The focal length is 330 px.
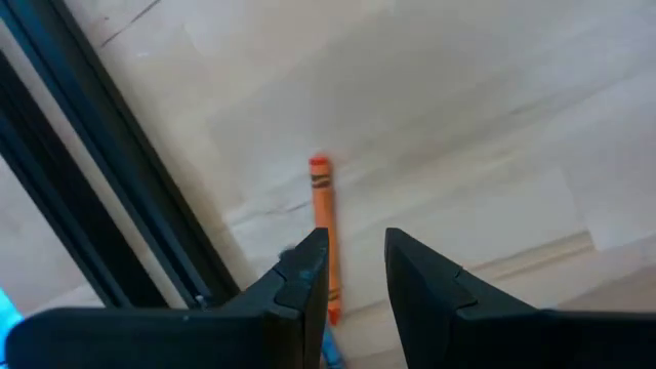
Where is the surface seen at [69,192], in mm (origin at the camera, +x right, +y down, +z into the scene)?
(-150, 3, 189)

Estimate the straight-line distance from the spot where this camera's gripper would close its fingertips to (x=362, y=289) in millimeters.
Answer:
77

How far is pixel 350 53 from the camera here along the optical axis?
14.6 centimetres

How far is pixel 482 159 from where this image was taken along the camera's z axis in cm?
14.5

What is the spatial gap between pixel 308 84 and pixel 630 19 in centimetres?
12.5

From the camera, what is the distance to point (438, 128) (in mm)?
146

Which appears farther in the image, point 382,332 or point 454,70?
point 382,332

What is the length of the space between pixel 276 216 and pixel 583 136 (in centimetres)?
14.3

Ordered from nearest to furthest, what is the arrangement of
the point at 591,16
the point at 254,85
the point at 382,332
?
the point at 591,16 < the point at 254,85 < the point at 382,332

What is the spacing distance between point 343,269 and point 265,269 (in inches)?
1.77

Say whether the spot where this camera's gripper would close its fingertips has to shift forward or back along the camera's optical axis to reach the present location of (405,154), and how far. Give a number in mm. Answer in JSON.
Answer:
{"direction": "forward", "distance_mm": 43}

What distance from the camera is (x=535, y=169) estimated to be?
141mm

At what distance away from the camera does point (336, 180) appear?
0.163 m

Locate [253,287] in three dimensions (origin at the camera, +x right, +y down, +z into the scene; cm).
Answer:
(-1.5, 2.0, 6.6)

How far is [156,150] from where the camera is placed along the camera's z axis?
182 mm

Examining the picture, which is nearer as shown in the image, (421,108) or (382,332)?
(421,108)

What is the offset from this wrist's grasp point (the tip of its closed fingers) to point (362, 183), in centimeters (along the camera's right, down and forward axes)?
(0.5, -2.1, 5.1)

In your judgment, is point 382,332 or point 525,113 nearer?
point 525,113

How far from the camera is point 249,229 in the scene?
0.182 metres

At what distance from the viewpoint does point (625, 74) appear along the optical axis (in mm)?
125

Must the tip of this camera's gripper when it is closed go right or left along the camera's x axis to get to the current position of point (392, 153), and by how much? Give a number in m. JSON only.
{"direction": "right", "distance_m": 0.018}

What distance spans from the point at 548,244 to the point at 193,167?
180 millimetres

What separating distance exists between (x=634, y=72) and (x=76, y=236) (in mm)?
281

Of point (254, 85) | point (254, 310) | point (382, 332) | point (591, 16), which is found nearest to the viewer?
point (254, 310)

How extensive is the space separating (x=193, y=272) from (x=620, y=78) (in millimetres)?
211

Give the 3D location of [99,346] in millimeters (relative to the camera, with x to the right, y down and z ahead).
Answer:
(-24, 17, 34)

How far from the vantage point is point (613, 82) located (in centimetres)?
12.7
